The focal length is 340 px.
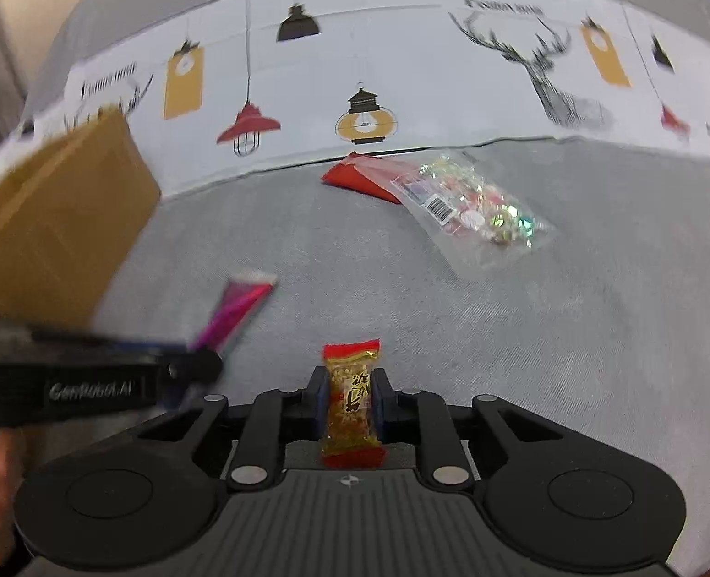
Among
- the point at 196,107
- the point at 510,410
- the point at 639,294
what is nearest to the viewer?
the point at 510,410

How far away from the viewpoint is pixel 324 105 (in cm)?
34.1

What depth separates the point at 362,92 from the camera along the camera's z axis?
33.8 centimetres

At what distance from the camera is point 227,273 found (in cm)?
24.3

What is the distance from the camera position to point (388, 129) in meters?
0.327

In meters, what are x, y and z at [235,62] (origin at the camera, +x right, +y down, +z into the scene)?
(-0.153, -0.291, 0.352)

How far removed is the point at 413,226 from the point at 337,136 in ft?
0.512

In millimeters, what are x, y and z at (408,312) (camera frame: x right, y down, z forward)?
(31, 14, 195)

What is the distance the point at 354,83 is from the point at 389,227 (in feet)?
0.694

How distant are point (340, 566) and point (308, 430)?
0.178 feet

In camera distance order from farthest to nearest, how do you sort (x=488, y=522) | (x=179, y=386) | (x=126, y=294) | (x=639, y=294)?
1. (x=126, y=294)
2. (x=639, y=294)
3. (x=179, y=386)
4. (x=488, y=522)

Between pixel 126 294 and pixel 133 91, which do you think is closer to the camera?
pixel 126 294

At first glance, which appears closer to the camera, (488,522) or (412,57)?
(488,522)

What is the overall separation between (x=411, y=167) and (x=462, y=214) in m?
0.079

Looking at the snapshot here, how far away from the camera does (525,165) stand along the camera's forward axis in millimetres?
274

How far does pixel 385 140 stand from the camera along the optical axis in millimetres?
323

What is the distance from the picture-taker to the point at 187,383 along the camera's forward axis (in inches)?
5.92

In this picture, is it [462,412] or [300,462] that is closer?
[462,412]

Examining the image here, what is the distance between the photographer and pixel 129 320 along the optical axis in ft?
0.755

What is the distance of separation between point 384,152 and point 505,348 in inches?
9.01

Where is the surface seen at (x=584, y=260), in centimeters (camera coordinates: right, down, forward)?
(15.9, -2.0, 19.8)

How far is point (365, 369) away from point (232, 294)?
0.399 ft

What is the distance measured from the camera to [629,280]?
18.0 centimetres
